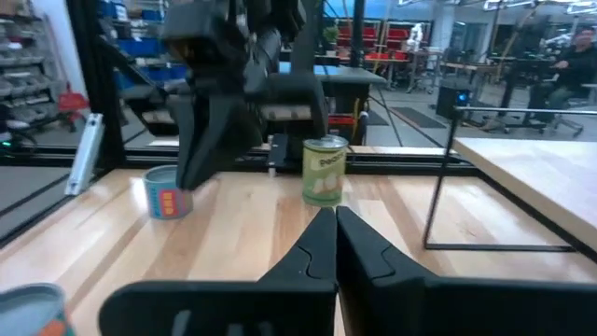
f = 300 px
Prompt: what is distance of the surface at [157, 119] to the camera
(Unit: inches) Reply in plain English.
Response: From the viewpoint of this photo, the surface at [157, 119] is 11.1in away.

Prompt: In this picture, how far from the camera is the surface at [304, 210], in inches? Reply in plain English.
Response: From the viewpoint of this photo, the surface at [304, 210] is 18.6in away.

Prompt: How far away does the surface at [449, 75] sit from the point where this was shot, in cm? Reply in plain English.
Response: The surface at [449, 75] is at a depth of 409.1cm.

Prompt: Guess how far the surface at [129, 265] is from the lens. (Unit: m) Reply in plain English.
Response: The z-distance from the camera to the surface at [129, 265] is 0.343m.

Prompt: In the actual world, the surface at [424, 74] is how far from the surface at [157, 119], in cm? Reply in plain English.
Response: The surface at [157, 119] lies at a distance from the surface at [424, 74] of about 453.7cm.

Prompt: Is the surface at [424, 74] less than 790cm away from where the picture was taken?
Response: yes

